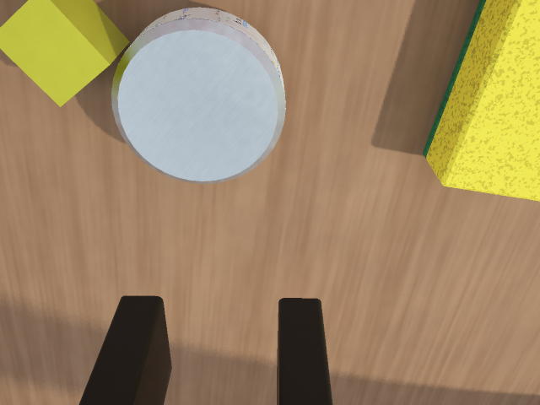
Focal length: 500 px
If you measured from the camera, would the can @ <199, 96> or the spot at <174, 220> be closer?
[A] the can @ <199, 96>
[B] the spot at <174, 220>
[A]
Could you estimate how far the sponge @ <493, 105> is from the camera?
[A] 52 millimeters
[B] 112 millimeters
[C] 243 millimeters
[C]
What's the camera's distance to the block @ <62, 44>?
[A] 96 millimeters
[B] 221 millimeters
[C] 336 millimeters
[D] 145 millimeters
[B]
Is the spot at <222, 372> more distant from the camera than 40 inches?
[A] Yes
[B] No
[B]
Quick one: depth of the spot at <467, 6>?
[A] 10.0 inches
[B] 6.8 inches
[A]
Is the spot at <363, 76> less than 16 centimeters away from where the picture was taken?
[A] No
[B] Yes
[A]
